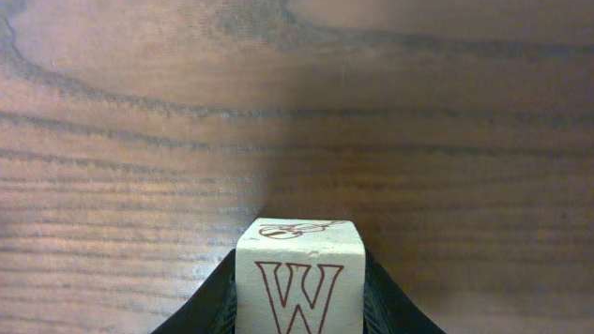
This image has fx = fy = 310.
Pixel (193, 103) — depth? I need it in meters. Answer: about 0.107 meters
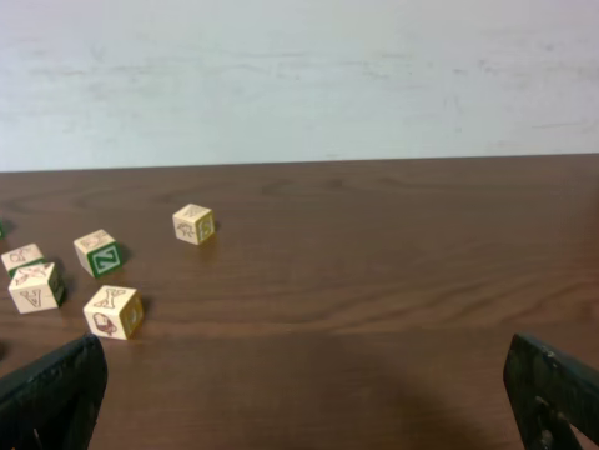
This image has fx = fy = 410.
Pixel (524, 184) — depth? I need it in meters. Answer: about 0.558 meters
